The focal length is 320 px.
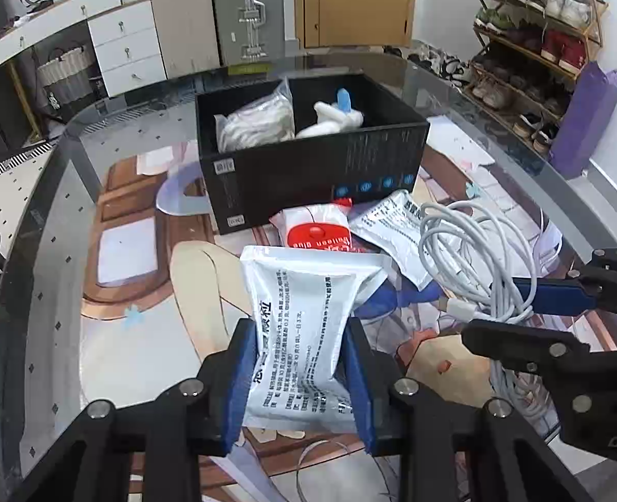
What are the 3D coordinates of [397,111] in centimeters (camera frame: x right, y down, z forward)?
(8.1, -12.4, 25.7)

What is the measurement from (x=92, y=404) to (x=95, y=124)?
1.955ft

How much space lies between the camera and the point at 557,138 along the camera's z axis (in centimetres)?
97.8

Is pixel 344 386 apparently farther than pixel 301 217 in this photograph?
No

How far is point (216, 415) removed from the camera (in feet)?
0.232

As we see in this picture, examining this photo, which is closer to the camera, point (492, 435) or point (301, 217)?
point (492, 435)

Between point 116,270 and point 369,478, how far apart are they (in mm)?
233

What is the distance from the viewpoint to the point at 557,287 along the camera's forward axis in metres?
0.117

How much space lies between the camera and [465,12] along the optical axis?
1.442 meters

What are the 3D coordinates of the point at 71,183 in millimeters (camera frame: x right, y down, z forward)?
(-349, -98, 361)

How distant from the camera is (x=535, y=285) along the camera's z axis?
4.97 inches

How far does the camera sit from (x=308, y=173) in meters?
0.227

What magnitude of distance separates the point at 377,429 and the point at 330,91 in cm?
30.9

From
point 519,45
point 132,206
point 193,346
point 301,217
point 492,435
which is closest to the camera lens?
point 492,435

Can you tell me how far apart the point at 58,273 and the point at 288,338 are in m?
0.249

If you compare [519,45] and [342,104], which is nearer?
[342,104]

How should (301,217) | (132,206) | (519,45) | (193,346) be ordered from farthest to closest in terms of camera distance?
(519,45), (132,206), (301,217), (193,346)

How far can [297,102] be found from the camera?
0.296 meters

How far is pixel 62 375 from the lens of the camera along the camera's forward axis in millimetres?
164

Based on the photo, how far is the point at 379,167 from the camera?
244 mm

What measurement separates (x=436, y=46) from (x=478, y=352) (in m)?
2.496

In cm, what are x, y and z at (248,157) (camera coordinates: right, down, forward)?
(-3.9, -6.2, 19.9)

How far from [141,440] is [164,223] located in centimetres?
22.3
